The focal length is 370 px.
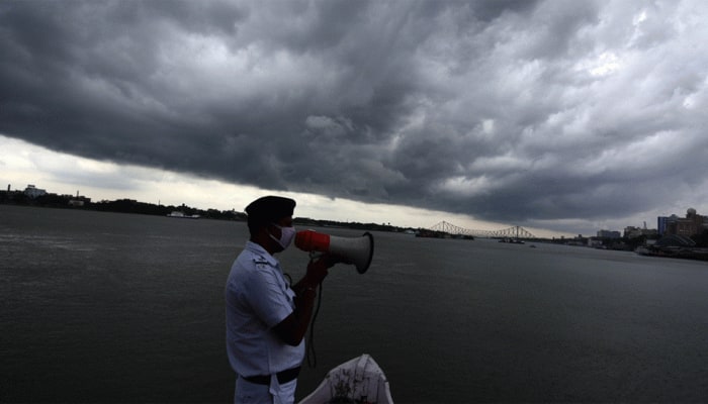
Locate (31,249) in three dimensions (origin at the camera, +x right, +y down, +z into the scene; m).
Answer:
(-28.47, 4.25, 33.12)

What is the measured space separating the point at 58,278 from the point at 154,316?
10864 mm

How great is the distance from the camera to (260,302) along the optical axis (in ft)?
7.81

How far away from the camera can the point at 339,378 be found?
5.80 meters

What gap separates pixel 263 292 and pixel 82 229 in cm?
8131

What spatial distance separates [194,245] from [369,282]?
32335mm

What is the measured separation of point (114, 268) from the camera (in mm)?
26094

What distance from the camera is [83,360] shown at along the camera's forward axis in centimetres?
1011

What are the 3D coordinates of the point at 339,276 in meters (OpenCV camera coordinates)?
(-1.18, 5.96, 30.03)

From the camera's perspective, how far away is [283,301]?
8.05 feet

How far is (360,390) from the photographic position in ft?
18.8

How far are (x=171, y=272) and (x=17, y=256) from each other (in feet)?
43.3

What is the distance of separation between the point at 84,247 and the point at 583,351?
141 feet

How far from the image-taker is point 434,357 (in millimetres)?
12164

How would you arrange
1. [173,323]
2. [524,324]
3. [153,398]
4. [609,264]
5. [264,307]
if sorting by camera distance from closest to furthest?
[264,307], [153,398], [173,323], [524,324], [609,264]

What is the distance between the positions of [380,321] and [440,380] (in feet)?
19.1

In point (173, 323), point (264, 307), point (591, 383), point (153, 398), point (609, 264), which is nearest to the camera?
point (264, 307)

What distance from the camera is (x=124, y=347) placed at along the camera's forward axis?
36.5ft

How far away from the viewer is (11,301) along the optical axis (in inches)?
607

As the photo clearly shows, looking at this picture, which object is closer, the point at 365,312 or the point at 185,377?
the point at 185,377

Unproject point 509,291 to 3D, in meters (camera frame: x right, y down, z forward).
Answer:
(11.57, 6.67, 27.94)

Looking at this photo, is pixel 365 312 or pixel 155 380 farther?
pixel 365 312

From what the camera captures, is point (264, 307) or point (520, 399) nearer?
point (264, 307)
